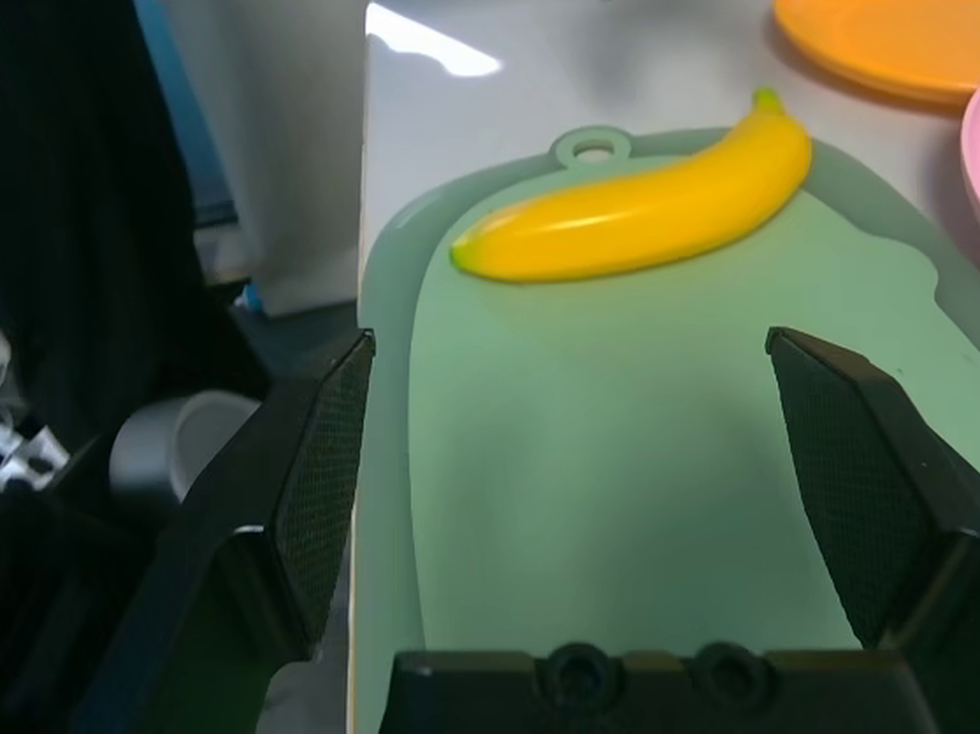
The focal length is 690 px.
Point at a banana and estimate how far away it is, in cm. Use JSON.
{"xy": [666, 215], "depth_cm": 25.7}
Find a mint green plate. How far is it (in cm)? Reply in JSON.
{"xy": [576, 471], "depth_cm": 21.6}
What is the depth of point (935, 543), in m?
0.078
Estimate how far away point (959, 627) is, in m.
0.079
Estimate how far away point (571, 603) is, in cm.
18.8
